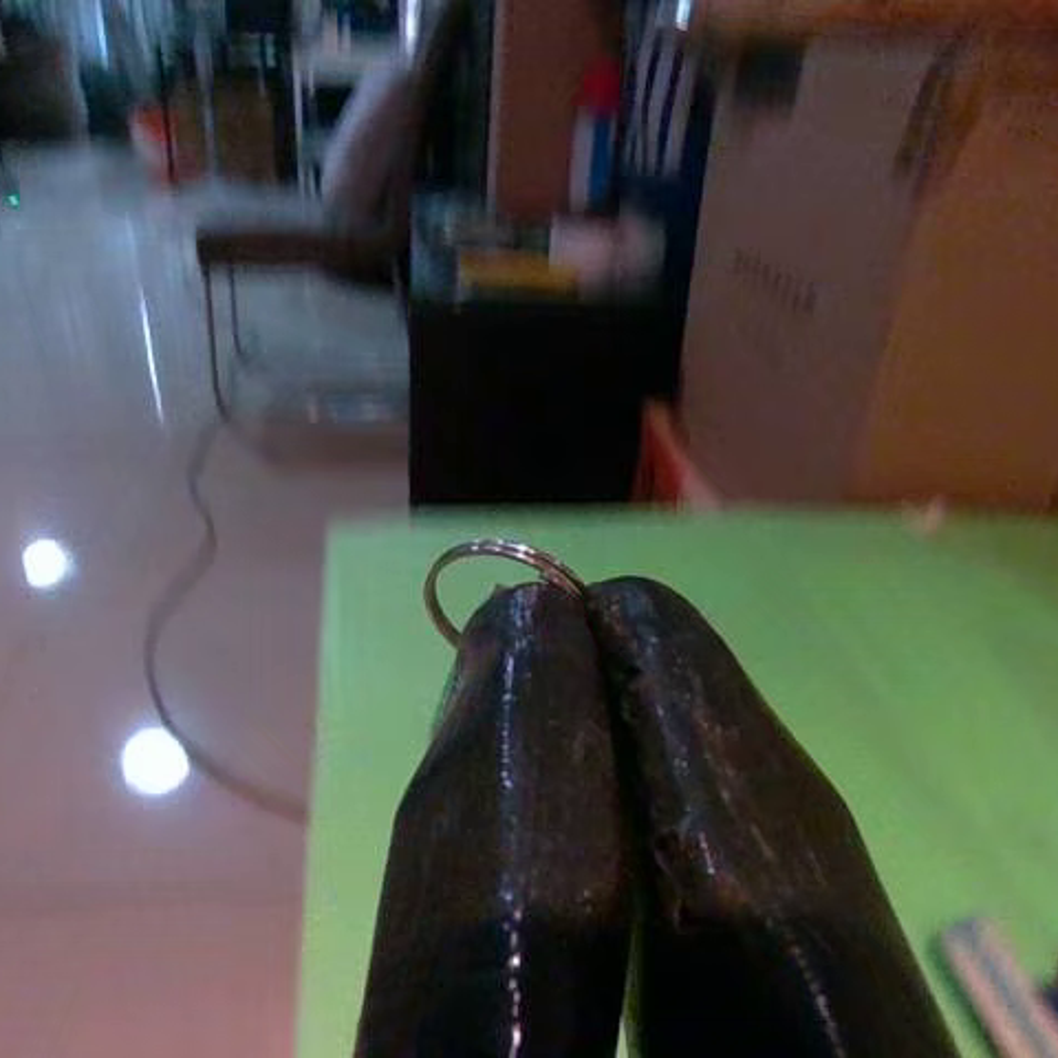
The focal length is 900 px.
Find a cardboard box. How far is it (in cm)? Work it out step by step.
Pixel: (957, 292)
Edges: (948, 496), (960, 54)
Size in the image = sqrt((960 - 948)^2 + (496 - 54)^2) = 442 px
Actual size: about 23.9 cm
Depth = focal length * actual size / size in the image = 900 * 23.9 / 442 = 48.7 cm
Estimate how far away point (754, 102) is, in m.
0.667
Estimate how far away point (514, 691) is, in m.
0.069
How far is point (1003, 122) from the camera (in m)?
0.443
